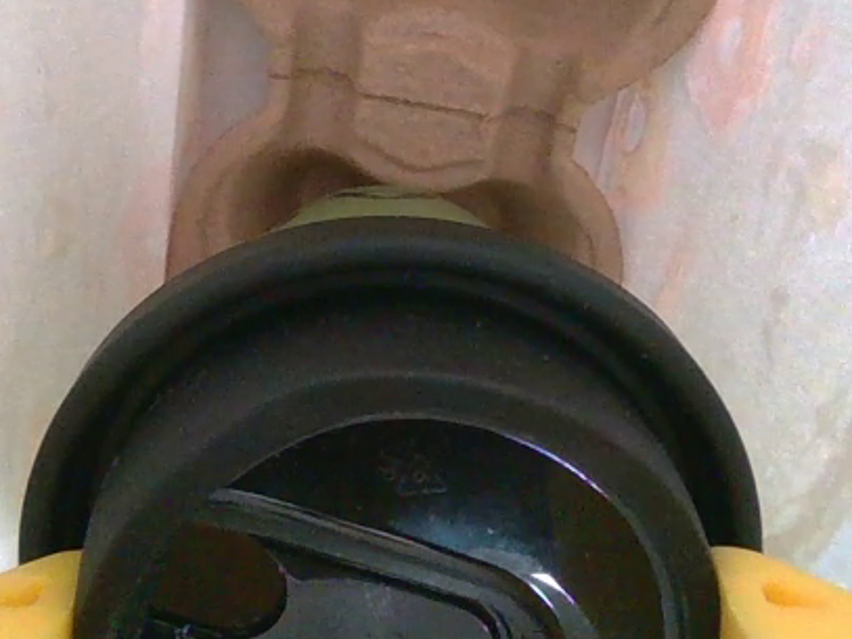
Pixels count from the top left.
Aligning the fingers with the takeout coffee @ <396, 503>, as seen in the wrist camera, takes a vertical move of 2cm up.
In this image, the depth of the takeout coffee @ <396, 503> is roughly 8cm.
